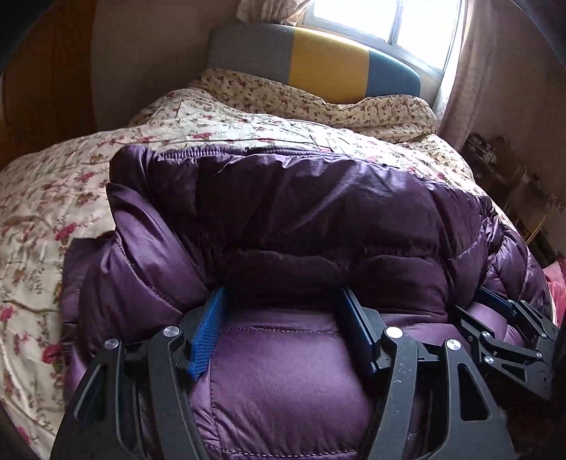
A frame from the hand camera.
(1) Depth to pixel (158, 269), please. Answer in a sentence.
Solution: The estimated depth of pixel (158, 269) from the camera is 0.09m.
(2) the depth at pixel (145, 207)? Answer in a sentence.
Solution: The estimated depth of pixel (145, 207) from the camera is 0.10m.
(3) If I'm looking through this camera, how far away is pixel (309, 87)? Answer in a sentence.
Solution: In camera coordinates, pixel (309, 87) has a depth of 0.77m.
(4) What depth does the camera see pixel (252, 190) at? Answer in a sentence.
Solution: The estimated depth of pixel (252, 190) from the camera is 0.11m.
